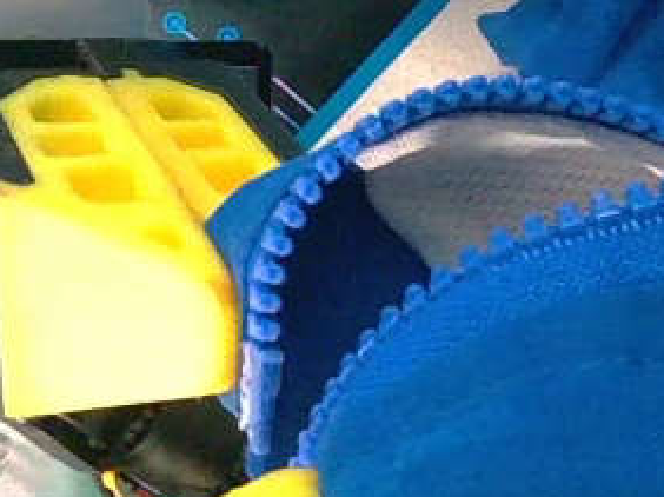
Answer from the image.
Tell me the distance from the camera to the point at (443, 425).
About 7.7 centimeters.
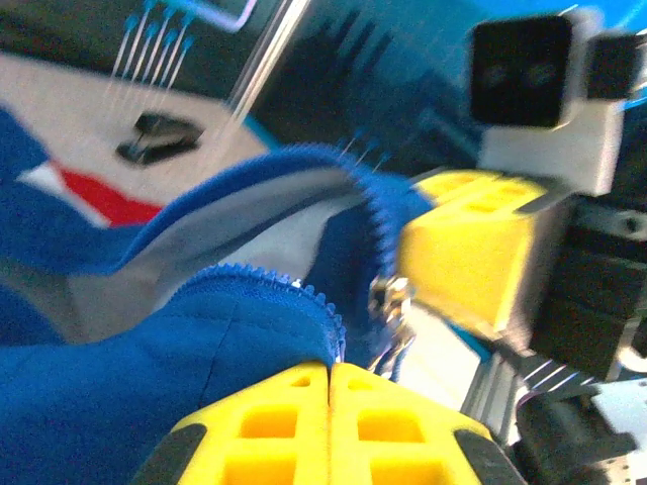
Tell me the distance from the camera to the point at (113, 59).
About 62.8 centimeters.
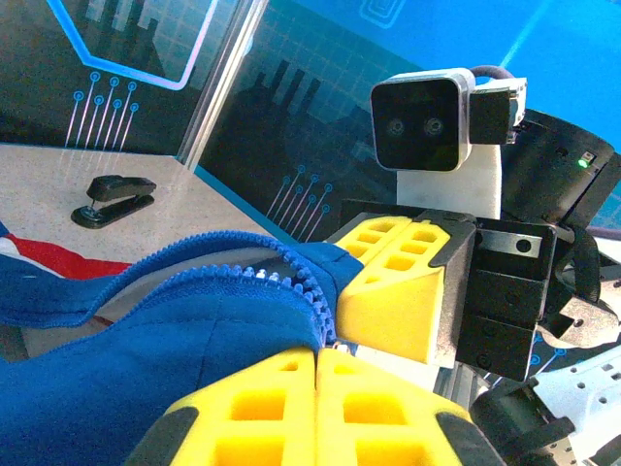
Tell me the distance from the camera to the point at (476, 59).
About 63.5 centimeters.
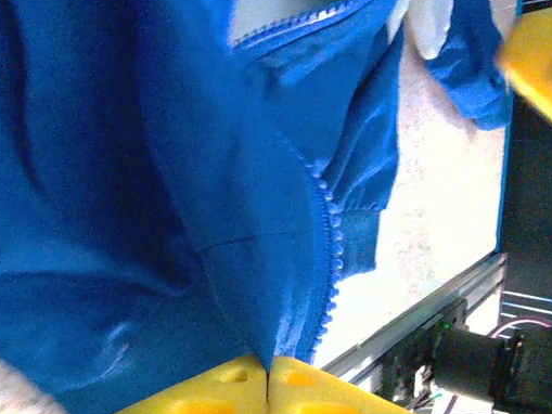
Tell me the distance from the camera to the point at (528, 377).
About 34.0 centimeters.
